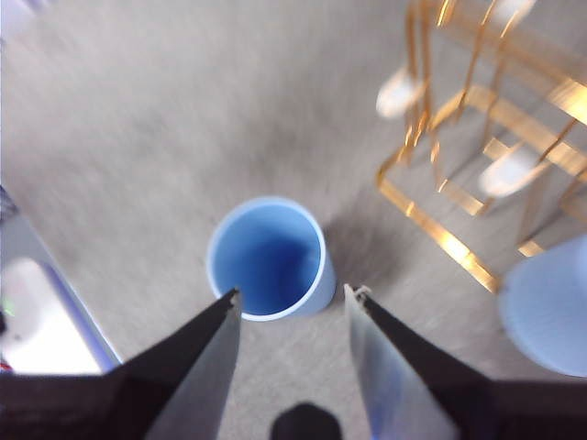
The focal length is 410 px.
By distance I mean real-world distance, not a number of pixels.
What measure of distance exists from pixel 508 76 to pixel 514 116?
0.04 metres

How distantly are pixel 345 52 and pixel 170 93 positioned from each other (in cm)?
20.2

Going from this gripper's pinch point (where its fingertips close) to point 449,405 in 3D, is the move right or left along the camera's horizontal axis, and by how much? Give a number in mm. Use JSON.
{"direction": "right", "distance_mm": 25}

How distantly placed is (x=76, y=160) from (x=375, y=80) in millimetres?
346

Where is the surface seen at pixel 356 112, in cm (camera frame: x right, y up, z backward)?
(5.4, 10.4, -40.5)

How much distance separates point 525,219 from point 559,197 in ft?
0.10

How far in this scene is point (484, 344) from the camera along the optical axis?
1.024 ft

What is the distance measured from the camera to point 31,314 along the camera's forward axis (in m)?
0.43

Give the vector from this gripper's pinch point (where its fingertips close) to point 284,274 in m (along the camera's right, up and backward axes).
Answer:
(-0.014, -0.024, -0.238)

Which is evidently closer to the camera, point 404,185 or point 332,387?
point 332,387

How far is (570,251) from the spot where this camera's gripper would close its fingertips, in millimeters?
158

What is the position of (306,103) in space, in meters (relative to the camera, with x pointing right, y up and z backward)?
(0.006, 0.119, -0.423)

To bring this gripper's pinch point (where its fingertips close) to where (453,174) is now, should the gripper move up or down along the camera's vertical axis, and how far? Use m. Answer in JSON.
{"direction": "up", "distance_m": 0.064}

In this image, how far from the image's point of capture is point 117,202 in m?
0.44

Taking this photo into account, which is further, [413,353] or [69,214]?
[69,214]

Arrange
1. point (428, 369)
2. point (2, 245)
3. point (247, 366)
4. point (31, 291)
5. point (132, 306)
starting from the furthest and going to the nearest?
point (2, 245)
point (31, 291)
point (132, 306)
point (247, 366)
point (428, 369)

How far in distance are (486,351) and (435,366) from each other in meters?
0.26

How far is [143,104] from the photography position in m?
0.48

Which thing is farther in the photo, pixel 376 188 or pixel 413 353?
pixel 376 188

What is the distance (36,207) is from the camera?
0.47 m

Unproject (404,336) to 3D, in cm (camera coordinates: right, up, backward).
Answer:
(2.5, -2.8, -9.9)

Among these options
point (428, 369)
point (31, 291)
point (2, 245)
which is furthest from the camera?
point (2, 245)

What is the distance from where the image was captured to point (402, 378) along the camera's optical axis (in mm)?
87

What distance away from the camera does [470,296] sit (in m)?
0.33

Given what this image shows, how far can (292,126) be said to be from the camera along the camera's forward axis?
41.9 centimetres

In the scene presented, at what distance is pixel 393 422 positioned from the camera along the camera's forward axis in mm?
92

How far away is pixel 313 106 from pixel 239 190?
11.3cm
